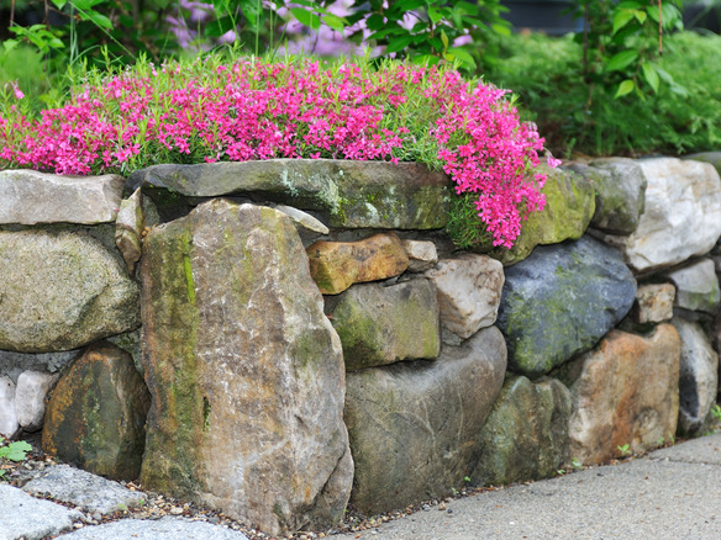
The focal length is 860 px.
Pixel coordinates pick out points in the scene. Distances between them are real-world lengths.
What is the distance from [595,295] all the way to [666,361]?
1.97 feet

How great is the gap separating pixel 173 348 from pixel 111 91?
3.43ft

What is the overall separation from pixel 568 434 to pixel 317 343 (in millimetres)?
1474

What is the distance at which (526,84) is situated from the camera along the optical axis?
16.5 ft

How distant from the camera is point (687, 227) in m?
4.10

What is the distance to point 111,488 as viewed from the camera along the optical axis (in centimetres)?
275

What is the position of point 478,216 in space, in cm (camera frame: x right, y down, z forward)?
(43, -19, 314)

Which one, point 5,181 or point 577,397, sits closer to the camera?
point 5,181

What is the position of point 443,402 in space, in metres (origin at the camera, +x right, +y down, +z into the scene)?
(0.30, 0.47, 3.08)

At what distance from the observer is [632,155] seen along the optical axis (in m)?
4.52

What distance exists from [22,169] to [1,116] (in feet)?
1.23

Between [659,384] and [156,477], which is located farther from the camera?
[659,384]

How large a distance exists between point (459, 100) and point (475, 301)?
0.75 m

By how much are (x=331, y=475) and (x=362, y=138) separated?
3.72ft

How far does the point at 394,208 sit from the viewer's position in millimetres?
2939

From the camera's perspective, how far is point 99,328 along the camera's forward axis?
2865 millimetres

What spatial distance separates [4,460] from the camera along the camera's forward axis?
2.87 m

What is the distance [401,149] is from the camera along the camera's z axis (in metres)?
3.02

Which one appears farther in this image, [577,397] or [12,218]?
[577,397]

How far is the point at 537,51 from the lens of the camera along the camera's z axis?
19.9 ft

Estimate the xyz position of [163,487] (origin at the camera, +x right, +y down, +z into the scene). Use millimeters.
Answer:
(-637, 705, 2786)
